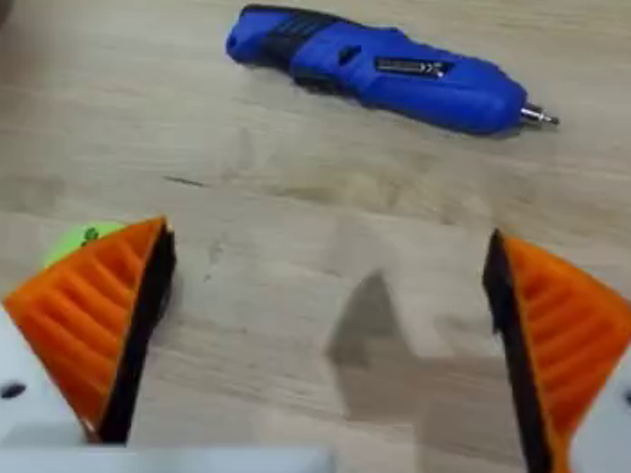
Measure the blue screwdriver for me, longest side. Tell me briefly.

Based on the photo, the length of the blue screwdriver is estimated at 225mm.

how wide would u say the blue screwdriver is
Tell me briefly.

The width of the blue screwdriver is 50mm.

